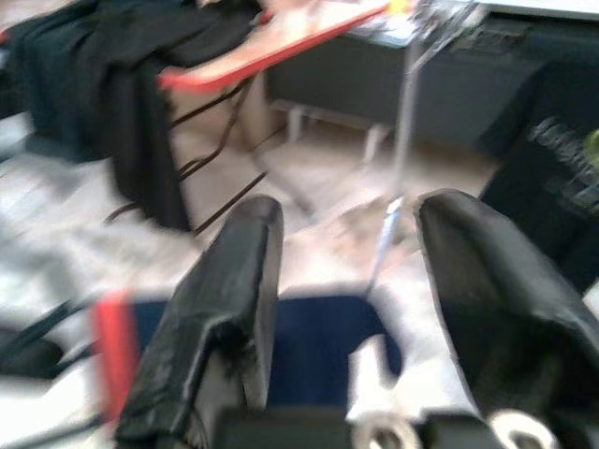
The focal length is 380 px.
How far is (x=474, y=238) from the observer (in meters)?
0.07

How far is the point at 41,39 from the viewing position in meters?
0.81

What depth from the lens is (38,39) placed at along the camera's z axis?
0.81 m

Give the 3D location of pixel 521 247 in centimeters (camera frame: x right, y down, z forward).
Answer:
(4.0, 0.5, 6.7)

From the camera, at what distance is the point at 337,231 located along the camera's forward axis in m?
1.39

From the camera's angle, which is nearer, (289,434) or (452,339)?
(289,434)

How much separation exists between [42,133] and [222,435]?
1012mm

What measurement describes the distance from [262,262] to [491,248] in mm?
41

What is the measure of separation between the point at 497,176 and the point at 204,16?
72.9 cm

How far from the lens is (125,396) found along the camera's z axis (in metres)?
0.22

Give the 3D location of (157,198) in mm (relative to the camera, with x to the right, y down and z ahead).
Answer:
(-311, -46, 834)

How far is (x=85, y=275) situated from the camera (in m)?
1.16

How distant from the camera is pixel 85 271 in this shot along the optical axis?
1.17 m

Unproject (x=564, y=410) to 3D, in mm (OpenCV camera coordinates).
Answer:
(46, 33, 64)

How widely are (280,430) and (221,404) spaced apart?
0.02m

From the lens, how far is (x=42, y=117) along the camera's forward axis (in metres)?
0.84

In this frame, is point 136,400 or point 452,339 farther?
point 452,339

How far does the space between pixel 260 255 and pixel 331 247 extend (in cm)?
126.4

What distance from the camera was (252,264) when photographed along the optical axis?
0.07 metres

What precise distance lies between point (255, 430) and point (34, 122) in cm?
103.0
